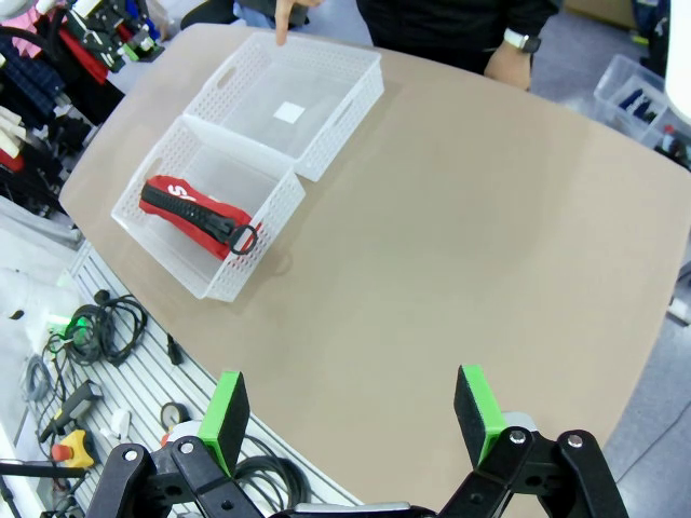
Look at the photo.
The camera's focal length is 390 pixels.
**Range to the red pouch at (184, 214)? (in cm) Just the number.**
48.9

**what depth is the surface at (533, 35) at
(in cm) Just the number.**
52.8

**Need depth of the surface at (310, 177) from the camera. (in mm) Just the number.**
552

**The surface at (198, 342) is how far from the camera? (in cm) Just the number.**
54.0

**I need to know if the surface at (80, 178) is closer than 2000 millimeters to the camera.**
Yep

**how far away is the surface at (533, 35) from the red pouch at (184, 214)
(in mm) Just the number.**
624

